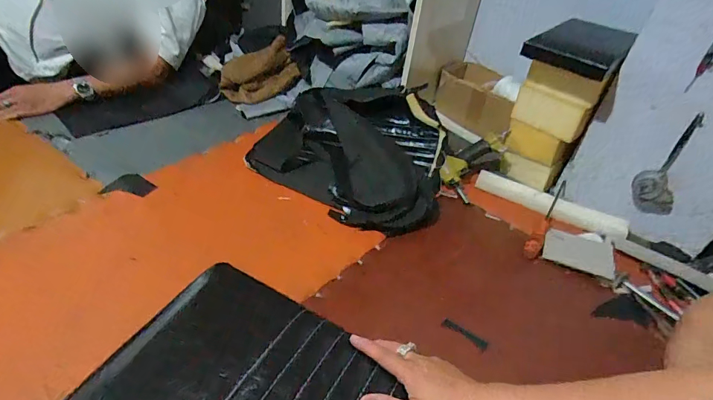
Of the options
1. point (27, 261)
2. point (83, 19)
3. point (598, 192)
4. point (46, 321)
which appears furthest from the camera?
point (83, 19)

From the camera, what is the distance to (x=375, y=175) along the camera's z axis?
1014mm

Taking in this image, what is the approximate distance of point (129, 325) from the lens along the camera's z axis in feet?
2.188

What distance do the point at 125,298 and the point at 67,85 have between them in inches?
27.14

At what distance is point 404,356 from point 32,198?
827mm

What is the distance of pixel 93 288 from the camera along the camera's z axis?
714 millimetres

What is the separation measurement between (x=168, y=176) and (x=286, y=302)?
53.0cm

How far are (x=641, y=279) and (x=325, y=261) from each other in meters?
0.641

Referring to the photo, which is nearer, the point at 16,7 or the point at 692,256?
the point at 692,256

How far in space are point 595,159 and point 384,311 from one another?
631 millimetres

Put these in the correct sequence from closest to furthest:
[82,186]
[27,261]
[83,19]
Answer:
1. [27,261]
2. [82,186]
3. [83,19]

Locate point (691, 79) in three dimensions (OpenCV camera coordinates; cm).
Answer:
(68.3, -24.5, 85.1)

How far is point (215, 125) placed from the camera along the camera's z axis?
3.815ft

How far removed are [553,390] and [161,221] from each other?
73.5 cm

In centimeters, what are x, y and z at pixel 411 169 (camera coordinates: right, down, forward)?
(13.4, -7.4, 102.1)

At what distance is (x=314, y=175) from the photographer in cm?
99.3

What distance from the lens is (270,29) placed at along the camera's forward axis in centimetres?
141.8

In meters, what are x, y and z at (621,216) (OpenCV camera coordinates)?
(0.624, 0.039, 0.981)

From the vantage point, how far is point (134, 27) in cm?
120.0

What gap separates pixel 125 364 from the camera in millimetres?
478

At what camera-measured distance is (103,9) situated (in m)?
1.202

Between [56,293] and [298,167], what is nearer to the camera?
[56,293]

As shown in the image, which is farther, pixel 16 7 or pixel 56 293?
pixel 16 7
